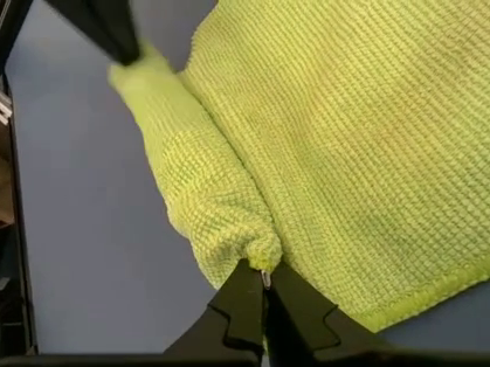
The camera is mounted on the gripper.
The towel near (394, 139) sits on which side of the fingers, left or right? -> right
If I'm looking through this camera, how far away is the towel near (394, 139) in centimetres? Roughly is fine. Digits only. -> 12
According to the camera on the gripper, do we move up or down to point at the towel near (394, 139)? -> up
